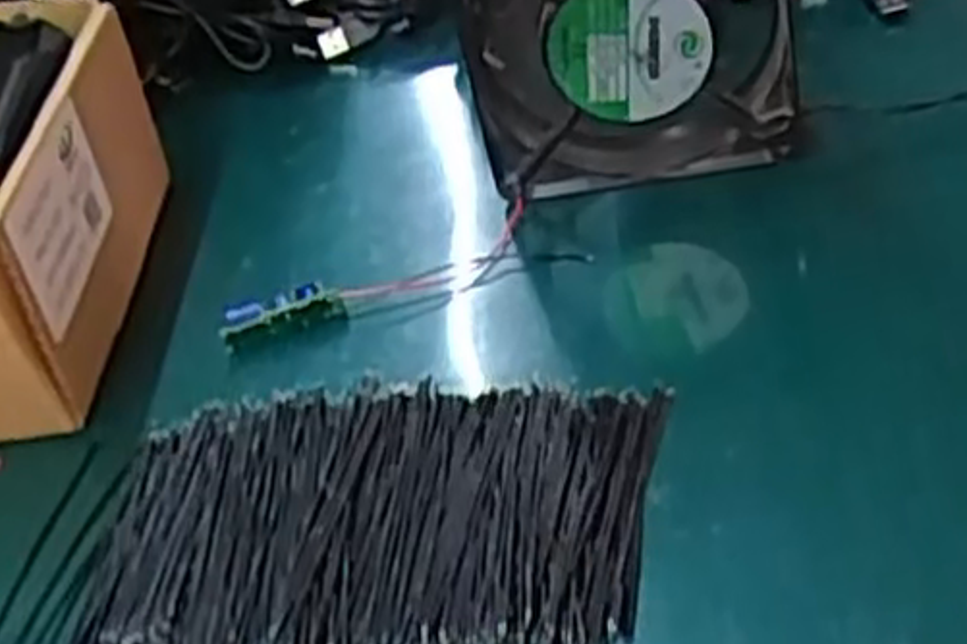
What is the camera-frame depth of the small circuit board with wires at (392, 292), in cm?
48.1
